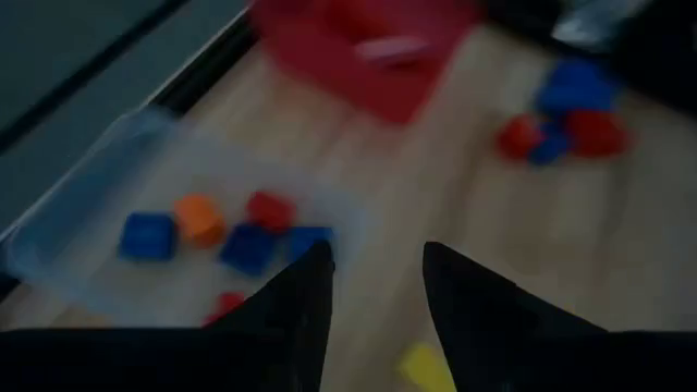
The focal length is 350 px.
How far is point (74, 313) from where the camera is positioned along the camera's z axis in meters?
0.25

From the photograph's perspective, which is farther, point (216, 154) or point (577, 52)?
point (577, 52)

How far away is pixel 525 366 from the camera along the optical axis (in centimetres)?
5.7

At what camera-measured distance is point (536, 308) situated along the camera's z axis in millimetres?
65

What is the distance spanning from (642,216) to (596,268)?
7.8 centimetres

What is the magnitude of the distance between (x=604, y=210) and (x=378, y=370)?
25.1 cm

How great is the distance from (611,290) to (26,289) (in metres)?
0.45

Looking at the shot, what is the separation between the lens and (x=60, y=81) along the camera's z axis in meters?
1.30

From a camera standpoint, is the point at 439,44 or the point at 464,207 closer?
the point at 464,207

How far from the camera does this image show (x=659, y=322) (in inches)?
11.13

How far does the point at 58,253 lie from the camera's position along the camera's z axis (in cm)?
26.0

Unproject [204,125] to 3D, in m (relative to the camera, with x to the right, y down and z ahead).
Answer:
(-0.133, -0.066, 0.317)

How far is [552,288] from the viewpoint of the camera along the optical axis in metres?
0.29

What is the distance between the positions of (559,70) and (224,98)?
0.34 m

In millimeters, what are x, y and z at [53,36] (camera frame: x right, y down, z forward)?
(-1180, -646, 1386)

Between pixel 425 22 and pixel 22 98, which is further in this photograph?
pixel 22 98

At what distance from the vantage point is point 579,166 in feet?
1.11
